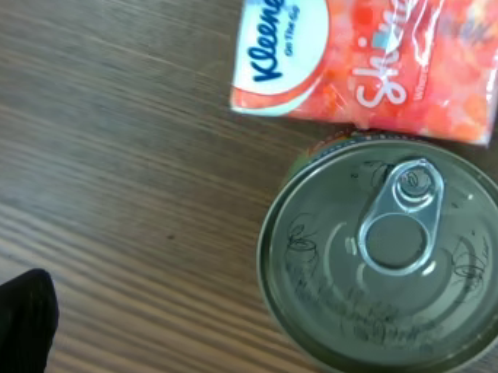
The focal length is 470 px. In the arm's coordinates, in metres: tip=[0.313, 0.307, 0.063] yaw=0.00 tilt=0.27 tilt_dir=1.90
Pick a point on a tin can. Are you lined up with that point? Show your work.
Tin can: pixel (393, 251)
Spot straight below the gripper: (295, 225)
Offset right in the picture ≈ 0.026 m
Offset up in the picture ≈ -0.006 m
Picture right, in the arm's axes = (cos(yaw), sin(yaw)) = (cos(0.00), sin(0.00)) = (1.000, 0.000)
Picture up, in the arm's axes = (-sin(yaw), cos(yaw)) = (0.000, 1.000)
Move = offset right · picture right + offset up · picture up = 0.026 · (1.000, 0.000) + (-0.006) · (0.000, 1.000) = (0.026, -0.006) m
New position = tip + move = (0.313, 0.307) + (0.026, -0.006) = (0.339, 0.301) m
Distance to move = √(0.026² + (-0.006)²) = 0.027 m
Lined up (within 0.02 m)? 0.027 ≥ 0.02, so no
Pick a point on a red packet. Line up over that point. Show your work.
Red packet: pixel (373, 42)
Spot straight below the gripper: (295, 225)
Offset right in the picture ≈ 0.019 m
Offset up in the picture ≈ 0.050 m
Picture right, in the arm's axes = (cos(yaw), sin(yaw)) = (cos(0.00), sin(0.00)) = (1.000, 0.000)
Picture up, in the arm's axes = (-sin(yaw), cos(yaw)) = (0.000, 1.000)
Move = offset right · picture right + offset up · picture up = 0.019 · (1.000, 0.000) + 0.050 · (0.000, 1.000) = (0.019, 0.050) m
New position = tip + move = (0.313, 0.307) + (0.019, 0.050) = (0.332, 0.357) m
Distance to move = √(0.019² + 0.050²) = 0.053 m
Already lined up (within 0.02 m)? 0.053 ≥ 0.02, so no
